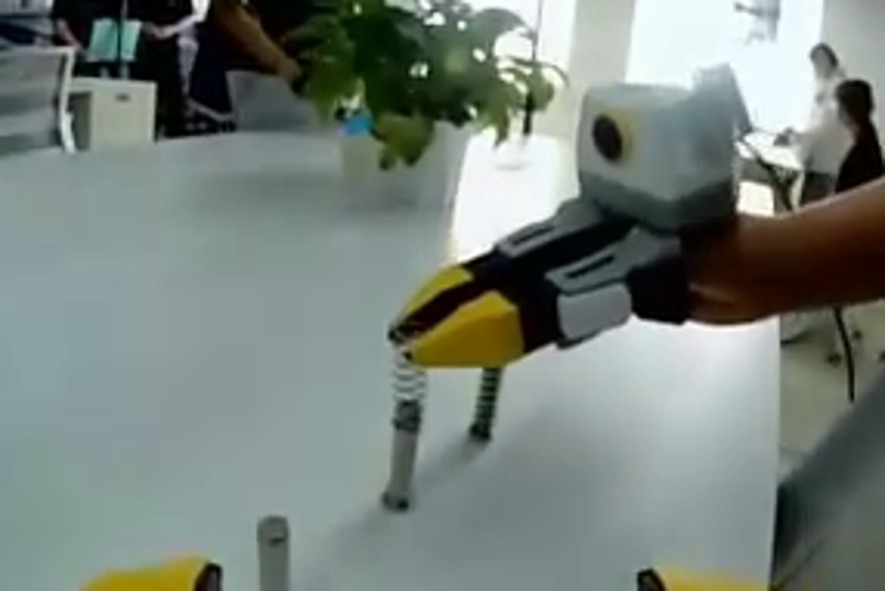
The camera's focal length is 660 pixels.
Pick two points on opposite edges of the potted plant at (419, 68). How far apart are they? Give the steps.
True size ≈ 27.8 cm
Edges: (343, 145), (479, 9)
Size in pixels = √((479 − 343)² + (145 − 9)²) = 192 px
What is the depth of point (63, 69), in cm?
246.2
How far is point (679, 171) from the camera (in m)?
0.282
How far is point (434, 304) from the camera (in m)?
0.305
